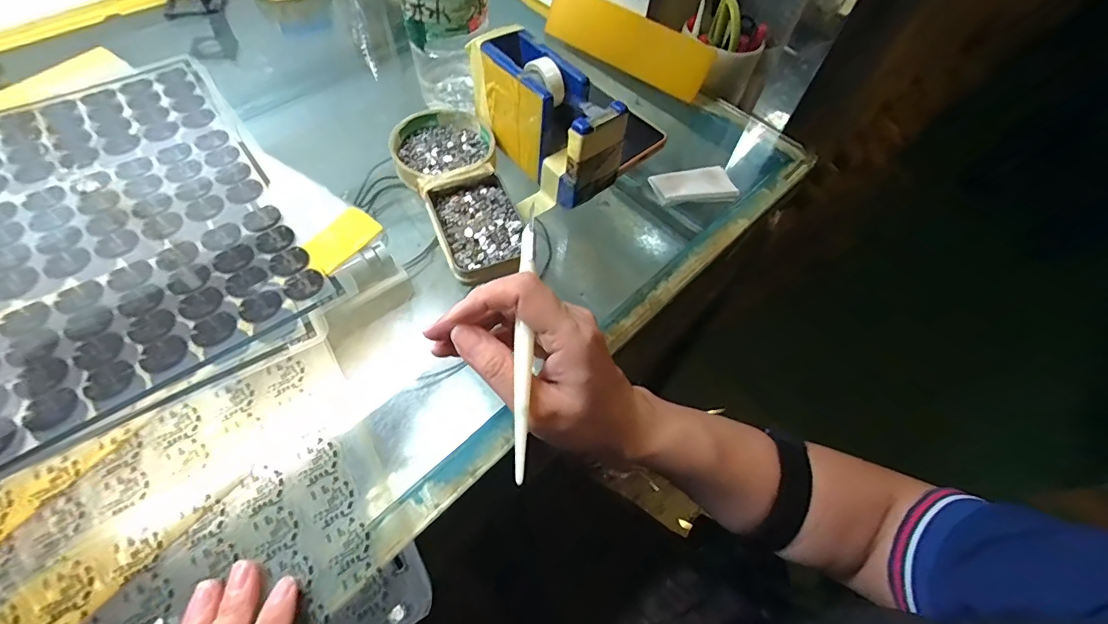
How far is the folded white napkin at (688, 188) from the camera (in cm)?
38.7
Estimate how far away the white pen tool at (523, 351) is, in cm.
23.9
